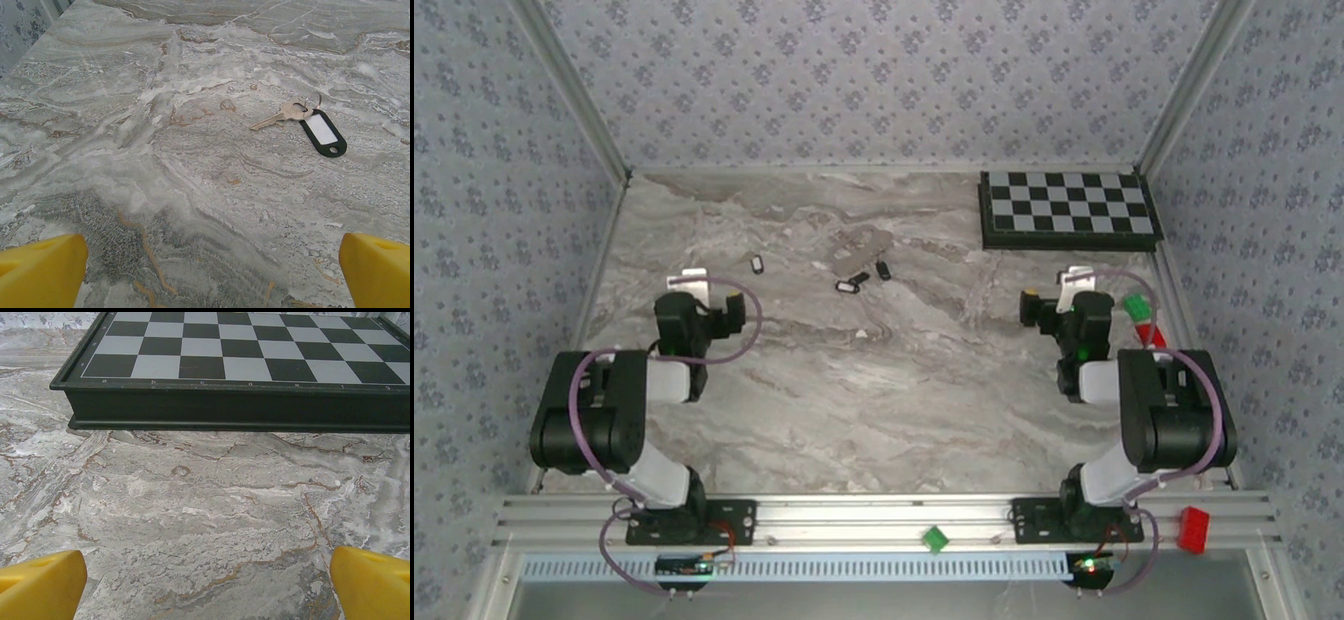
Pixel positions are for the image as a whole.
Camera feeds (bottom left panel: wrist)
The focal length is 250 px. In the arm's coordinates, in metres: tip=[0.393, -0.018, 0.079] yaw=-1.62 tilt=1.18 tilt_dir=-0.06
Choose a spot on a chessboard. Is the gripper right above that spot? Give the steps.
Chessboard: at (244, 350)
Going straight down, the gripper lands at: (205, 604)
Offset right in the picture ≈ 0.039 m
Offset up in the picture ≈ 0.214 m
Picture right, in the arm's axes = (cos(yaw), sin(yaw)) = (cos(-1.62), sin(-1.62)) = (-0.049, -0.999)
Picture up, in the arm's axes = (-sin(yaw), cos(yaw)) = (0.999, -0.049)
Move = offset right × picture right + offset up × picture up = 0.039 × (-0.049, -0.999) + 0.214 × (0.999, -0.049) = (0.212, -0.049) m
Target = tip + move = (0.393, -0.018) + (0.212, -0.049) = (0.605, -0.067) m
Distance to move = √(0.212² + (-0.049)²) = 0.218 m
Lined up (within 0.02 m)? 0.218 ≥ 0.02, so no
